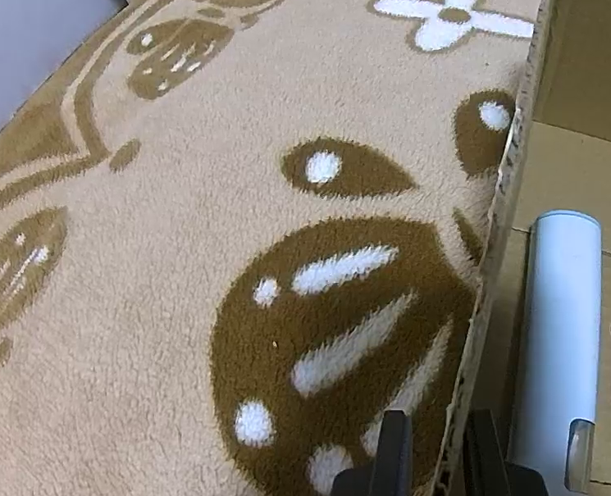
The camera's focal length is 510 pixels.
1. How far from the camera would you say the point at column 576, row 346 is in centimeters? Round it.
Roughly 15 centimeters
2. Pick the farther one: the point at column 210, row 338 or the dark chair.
I can't see the dark chair here.
3. Do you see a pale blue tube anywhere?
Yes
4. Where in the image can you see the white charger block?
This image doesn't seem to have a white charger block in it.
